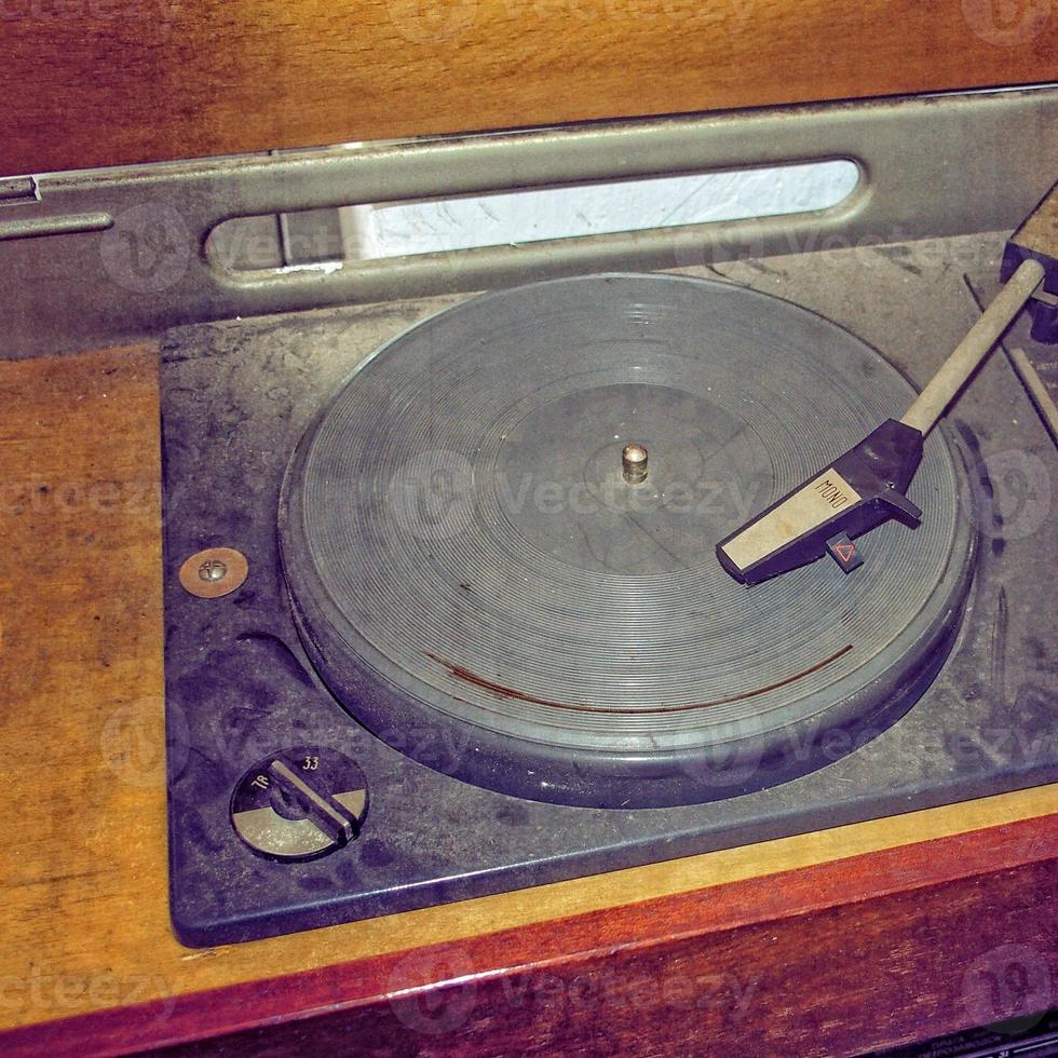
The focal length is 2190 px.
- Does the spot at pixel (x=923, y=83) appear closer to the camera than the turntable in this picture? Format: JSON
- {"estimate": false}
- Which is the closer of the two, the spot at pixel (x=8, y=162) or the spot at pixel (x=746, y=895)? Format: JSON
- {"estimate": "spot at pixel (x=746, y=895)"}
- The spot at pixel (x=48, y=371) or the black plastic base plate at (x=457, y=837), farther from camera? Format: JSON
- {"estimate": "spot at pixel (x=48, y=371)"}
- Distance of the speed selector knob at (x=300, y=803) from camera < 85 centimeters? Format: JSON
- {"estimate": true}
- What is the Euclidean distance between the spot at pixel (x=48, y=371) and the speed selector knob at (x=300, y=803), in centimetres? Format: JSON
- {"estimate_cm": 22.3}
